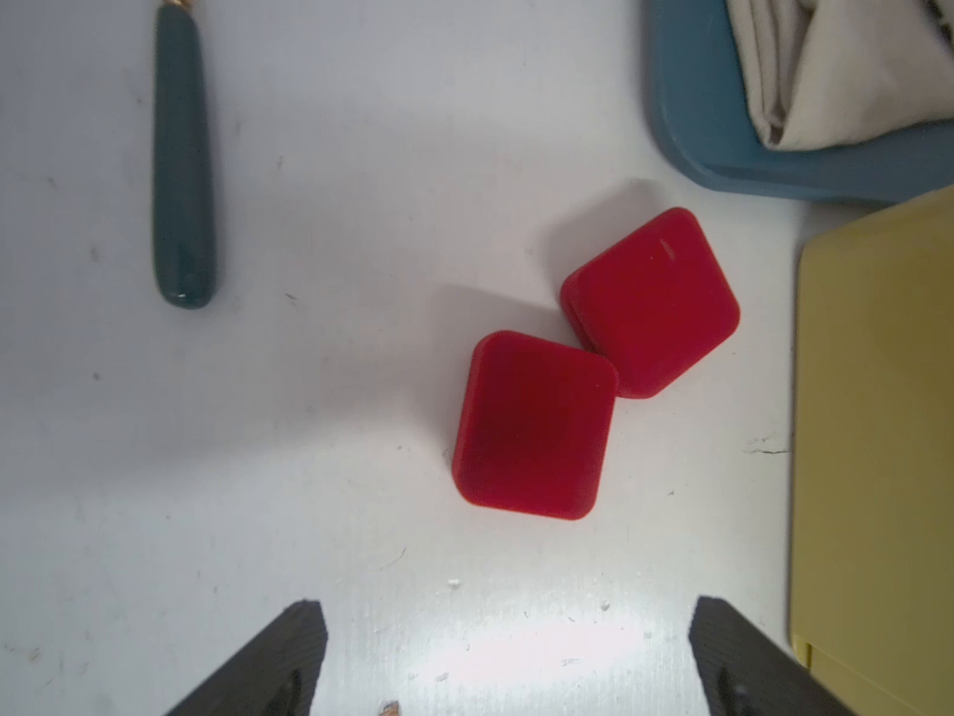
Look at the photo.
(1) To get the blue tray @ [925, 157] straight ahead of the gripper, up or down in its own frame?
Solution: For pointing at the blue tray @ [925, 157], the required vertical shift in gripper coordinates is up.
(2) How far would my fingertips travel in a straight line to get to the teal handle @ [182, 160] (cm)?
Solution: The teal handle @ [182, 160] sits 15.9 centimetres from the gripper's fingertips.
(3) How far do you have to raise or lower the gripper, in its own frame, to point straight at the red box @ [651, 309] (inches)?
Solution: The up/down move of the end effector in its own frame that lines it up with the red box @ [651, 309] is 1.5 inches up.
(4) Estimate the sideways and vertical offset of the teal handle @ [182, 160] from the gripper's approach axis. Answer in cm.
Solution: To line the gripper up with the teal handle @ [182, 160] in its own frame, it should move 10.0 centimetres to the left and 8.9 centimetres up.
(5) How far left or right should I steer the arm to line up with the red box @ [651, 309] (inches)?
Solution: The left/right gap between the gripper fingers and the red box @ [651, 309] measures 2.7 inches to the right.
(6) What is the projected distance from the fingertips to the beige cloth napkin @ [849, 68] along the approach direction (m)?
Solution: The beige cloth napkin @ [849, 68] lies ahead of the gripper tips, along the gripper axis, by 0.146 metres.
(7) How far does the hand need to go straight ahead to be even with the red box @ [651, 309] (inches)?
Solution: Depth-wise, along the approach, the red box @ [651, 309] lies in front of the fingers by 3.8 inches.
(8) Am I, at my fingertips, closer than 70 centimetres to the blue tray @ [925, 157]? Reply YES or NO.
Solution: YES
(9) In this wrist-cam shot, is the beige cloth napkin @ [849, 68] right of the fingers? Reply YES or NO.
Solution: YES
